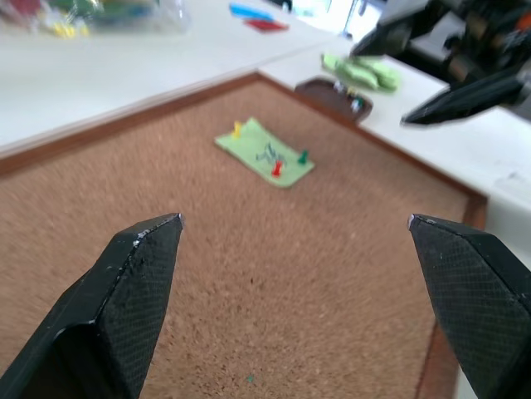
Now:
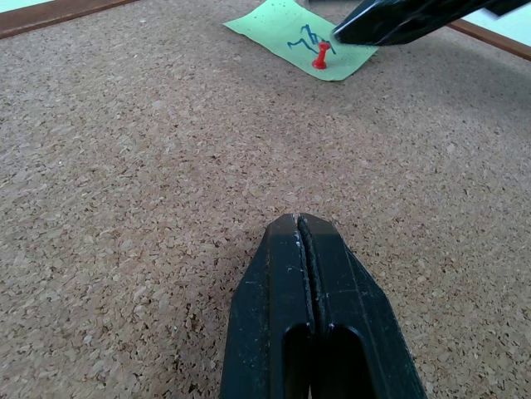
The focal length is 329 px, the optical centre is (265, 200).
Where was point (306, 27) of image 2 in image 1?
[268, 144]
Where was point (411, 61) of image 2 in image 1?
[338, 170]
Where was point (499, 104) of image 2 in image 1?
[392, 203]
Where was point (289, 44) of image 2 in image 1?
[256, 158]
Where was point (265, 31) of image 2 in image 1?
[241, 147]
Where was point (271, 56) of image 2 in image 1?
[244, 167]
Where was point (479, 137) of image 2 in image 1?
[372, 227]
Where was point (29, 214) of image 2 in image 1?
hidden
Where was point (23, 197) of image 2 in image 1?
hidden
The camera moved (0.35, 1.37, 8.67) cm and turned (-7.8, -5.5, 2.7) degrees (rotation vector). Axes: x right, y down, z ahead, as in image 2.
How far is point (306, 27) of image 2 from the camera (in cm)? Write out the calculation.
In image 1: (268, 144)
Lens distortion: small
Corrected for the turn = (268, 144) rotated by (7.8, 5.5, -2.7) degrees = (297, 95)
Disparity in y = 95 - 27 = 68 px
Pixels from centre = 95 - 200 = -105 px
Depth = (focal length * move down - pixels from centre * move ahead) / disparity = (329 * 1.37 - (-105) * 8.67) / 68 = (450.73 - (-910.35)) / 68 = 1361.08 / 68 = 20.0 cm
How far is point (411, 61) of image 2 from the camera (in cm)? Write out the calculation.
In image 1: (338, 170)
Lens distortion: small
Corrected for the turn = (338, 170) rotated by (7.8, 5.5, -2.7) degrees = (371, 118)
Disparity in y = 118 - 61 = 57 px
Pixels from centre = 118 - 200 = -82 px
Depth = (focal length * move down - pixels from centre * move ahead) / disparity = (329 * 1.37 - (-82) * 8.67) / 57 = (450.73 - (-710.94)) / 57 = 1161.67 / 57 = 20.4 cm
